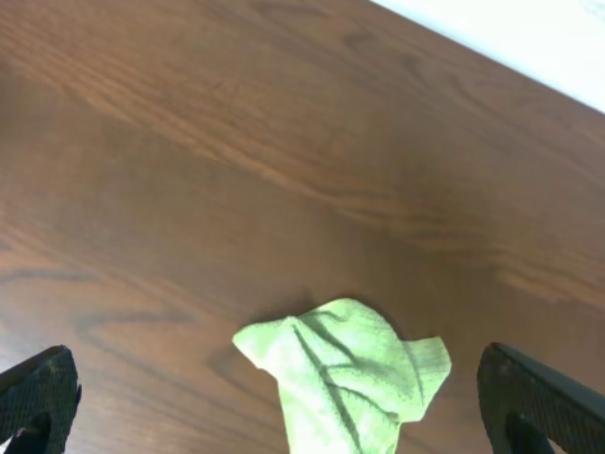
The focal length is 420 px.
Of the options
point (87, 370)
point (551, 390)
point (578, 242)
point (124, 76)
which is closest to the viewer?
point (551, 390)

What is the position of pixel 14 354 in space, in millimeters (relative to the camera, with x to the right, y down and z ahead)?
(-273, 121, 372)

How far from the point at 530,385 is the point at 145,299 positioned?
40.0 centimetres

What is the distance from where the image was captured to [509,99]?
655mm

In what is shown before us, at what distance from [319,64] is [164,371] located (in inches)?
17.08

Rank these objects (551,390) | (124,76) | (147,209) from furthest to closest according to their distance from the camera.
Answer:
(124,76), (147,209), (551,390)

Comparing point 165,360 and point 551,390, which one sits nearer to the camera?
point 551,390

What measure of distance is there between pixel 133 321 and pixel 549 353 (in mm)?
505

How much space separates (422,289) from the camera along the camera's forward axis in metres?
0.518

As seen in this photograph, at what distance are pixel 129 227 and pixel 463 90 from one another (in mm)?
512

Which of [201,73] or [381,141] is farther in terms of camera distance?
[381,141]

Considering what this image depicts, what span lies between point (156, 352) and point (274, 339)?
12.6 centimetres

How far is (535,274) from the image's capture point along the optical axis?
0.574 m

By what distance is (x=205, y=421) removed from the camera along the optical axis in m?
0.405

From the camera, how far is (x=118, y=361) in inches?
15.62

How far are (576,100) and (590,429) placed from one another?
78.0 cm

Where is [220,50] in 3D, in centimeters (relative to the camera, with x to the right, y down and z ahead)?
(-10.7, -23.0, 53.1)

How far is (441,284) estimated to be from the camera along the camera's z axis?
1.731 feet

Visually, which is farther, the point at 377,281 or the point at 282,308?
the point at 377,281

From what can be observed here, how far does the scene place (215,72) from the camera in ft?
1.706

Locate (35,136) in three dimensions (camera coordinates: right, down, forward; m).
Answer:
(-0.294, -0.100, 0.432)

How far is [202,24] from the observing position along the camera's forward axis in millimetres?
535

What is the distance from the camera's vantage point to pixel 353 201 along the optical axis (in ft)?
1.721
